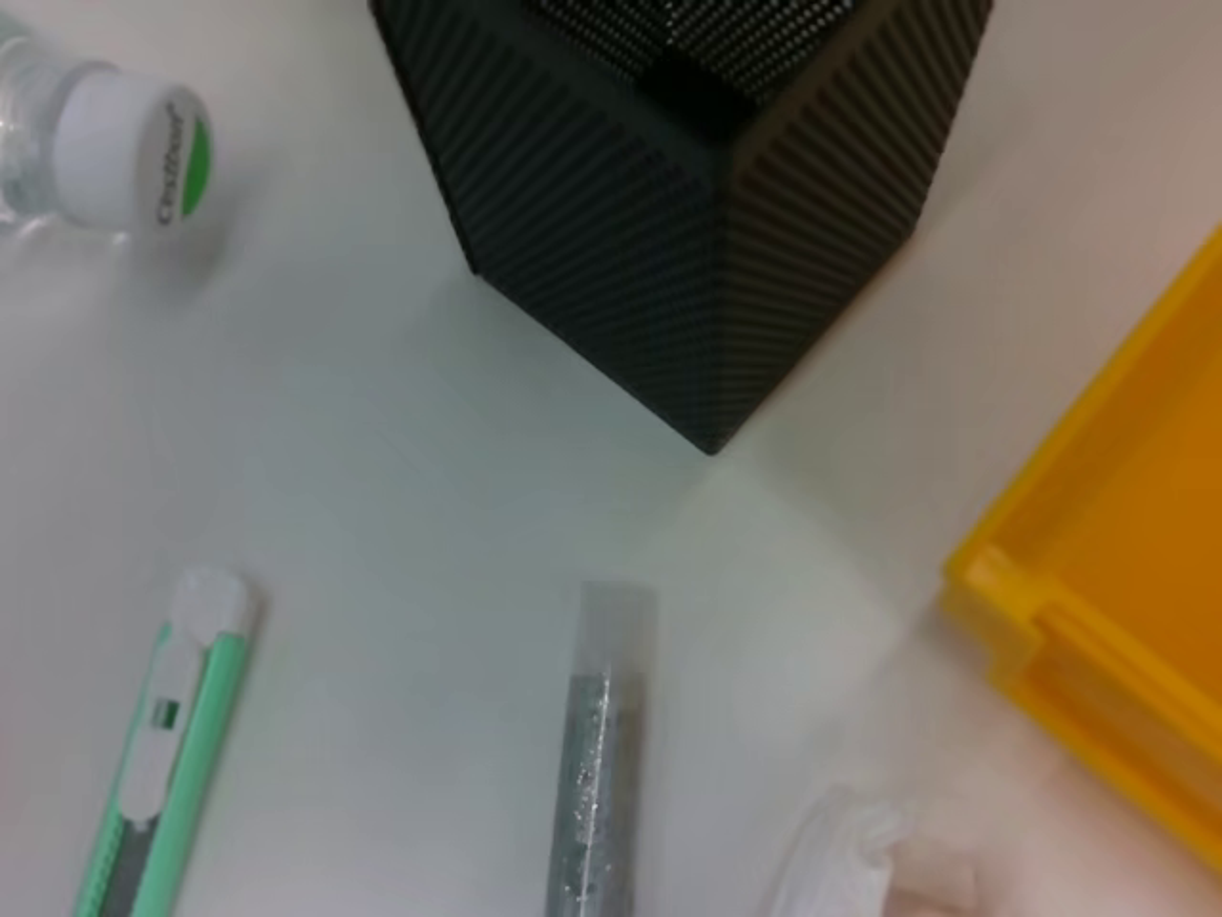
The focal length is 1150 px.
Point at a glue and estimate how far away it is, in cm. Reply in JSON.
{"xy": [594, 784], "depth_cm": 21.6}
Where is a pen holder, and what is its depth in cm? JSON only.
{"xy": [669, 174], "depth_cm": 15.9}
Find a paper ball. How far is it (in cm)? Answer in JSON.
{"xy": [852, 860], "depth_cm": 20.7}
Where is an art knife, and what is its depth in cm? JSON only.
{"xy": [163, 765], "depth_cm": 22.2}
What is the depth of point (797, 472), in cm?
23.8
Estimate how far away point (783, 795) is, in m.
0.217
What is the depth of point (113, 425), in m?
0.250
